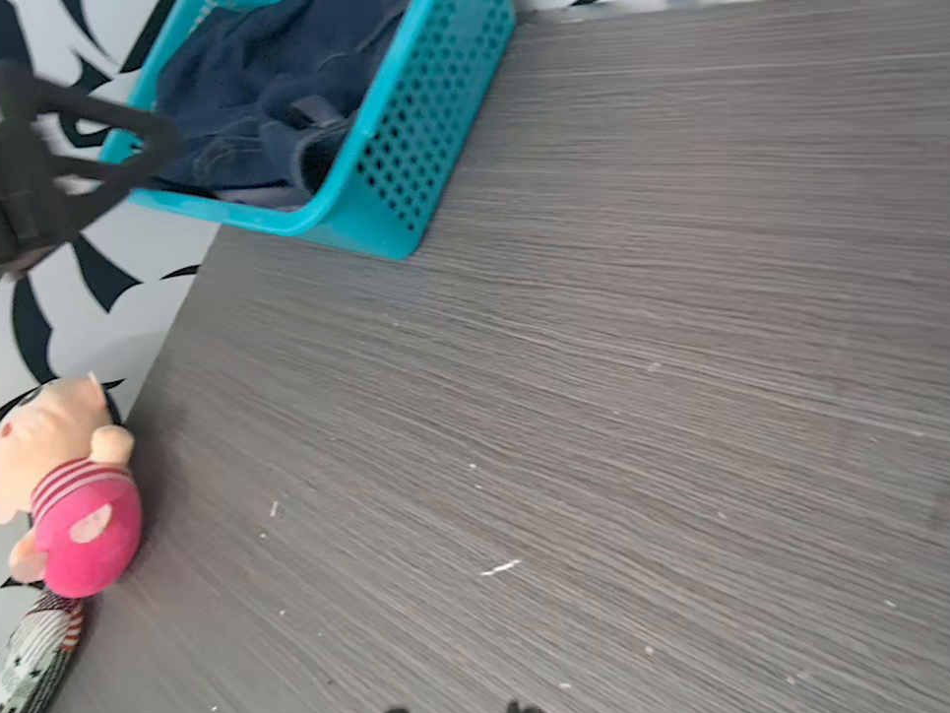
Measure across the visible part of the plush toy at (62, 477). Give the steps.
True size ~ 16.3 cm
Edge pixels: (44, 386), (86, 595)
Size in pixels = sqrt((86 - 44)**2 + (595 - 386)**2) = 213 px
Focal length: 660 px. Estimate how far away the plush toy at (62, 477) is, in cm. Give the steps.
Depth = focal length * true size / size in pixels = 660 * 16.3 / 213 = 50.5 cm
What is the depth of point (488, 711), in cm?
31.9
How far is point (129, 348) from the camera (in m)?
0.67
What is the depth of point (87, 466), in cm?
50.9
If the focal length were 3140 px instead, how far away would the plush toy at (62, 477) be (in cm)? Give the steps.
Depth = focal length * true size / size in pixels = 3140 * 16.3 / 213 = 240.3 cm
